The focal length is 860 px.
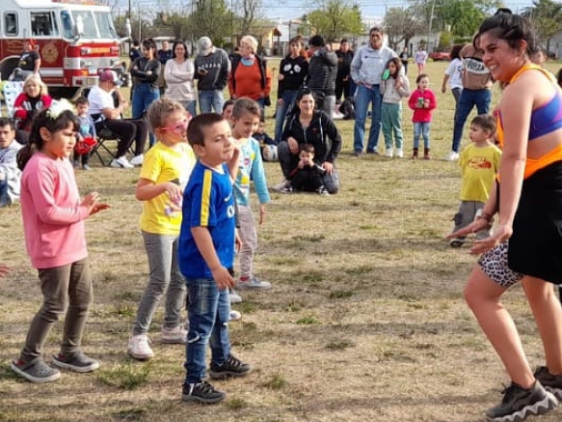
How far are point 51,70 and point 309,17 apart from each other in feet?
148

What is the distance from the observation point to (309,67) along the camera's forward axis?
1294 cm

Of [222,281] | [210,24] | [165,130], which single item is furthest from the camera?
[210,24]

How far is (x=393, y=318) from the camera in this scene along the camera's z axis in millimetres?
5895

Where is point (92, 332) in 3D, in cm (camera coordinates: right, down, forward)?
(-122, 78, 555)

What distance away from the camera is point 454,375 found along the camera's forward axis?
16.0 ft

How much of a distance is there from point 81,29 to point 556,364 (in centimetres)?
1865

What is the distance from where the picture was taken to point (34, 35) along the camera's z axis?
21.0m

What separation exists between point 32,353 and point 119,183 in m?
6.55

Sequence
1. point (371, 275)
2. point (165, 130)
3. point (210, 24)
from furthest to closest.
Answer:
1. point (210, 24)
2. point (371, 275)
3. point (165, 130)

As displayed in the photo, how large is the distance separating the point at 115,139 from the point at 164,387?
859cm

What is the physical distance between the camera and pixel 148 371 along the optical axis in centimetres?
489

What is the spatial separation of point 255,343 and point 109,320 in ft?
3.61

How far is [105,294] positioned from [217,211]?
246 centimetres

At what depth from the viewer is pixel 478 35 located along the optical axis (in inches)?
162

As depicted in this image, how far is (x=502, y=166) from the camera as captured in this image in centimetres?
385

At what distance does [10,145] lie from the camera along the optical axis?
1006cm

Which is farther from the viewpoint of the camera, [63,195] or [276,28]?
[276,28]

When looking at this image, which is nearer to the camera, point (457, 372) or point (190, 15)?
point (457, 372)

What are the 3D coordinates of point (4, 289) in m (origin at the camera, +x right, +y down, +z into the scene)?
(-2.10, 0.59, 6.51)

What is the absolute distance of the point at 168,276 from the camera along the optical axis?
507 centimetres

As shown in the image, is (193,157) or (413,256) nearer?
(193,157)

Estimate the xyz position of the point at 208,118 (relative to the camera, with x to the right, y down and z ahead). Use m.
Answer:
(-0.36, -0.46, 4.30)
